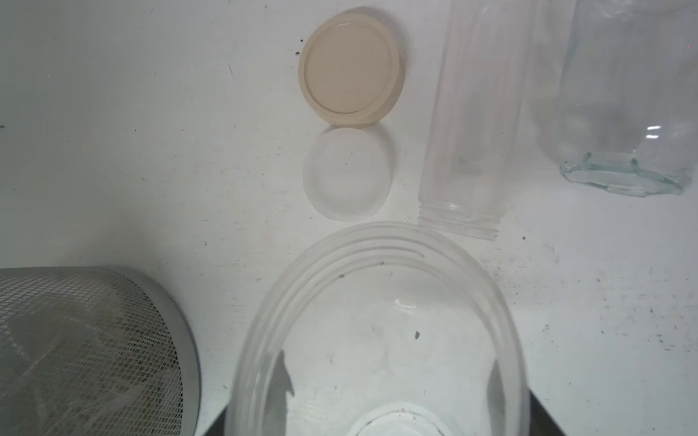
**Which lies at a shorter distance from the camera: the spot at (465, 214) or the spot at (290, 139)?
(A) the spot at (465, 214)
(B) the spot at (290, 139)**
A

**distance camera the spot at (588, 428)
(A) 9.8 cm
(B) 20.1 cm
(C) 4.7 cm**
B

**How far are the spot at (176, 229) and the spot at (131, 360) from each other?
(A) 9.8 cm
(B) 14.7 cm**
A

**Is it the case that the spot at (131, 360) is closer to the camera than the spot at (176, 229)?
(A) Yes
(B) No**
A

